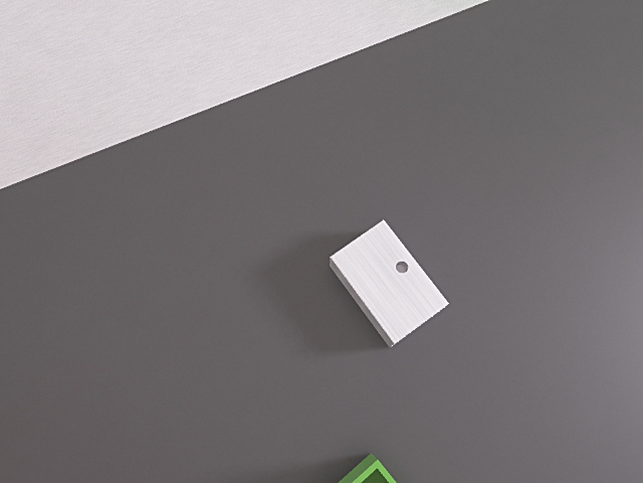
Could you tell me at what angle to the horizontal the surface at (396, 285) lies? 0°
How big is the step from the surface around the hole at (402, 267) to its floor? 1.0 cm
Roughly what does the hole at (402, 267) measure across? 0.8 cm
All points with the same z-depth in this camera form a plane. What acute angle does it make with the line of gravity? 74°
